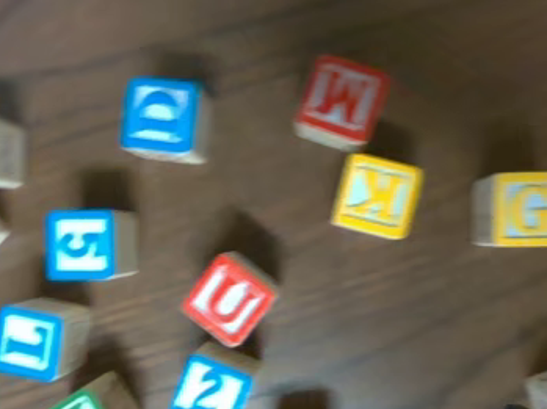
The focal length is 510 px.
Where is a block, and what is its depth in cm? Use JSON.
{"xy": [525, 201], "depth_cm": 20.7}
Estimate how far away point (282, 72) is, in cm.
24.1
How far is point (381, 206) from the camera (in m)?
0.212
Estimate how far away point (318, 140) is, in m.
0.236
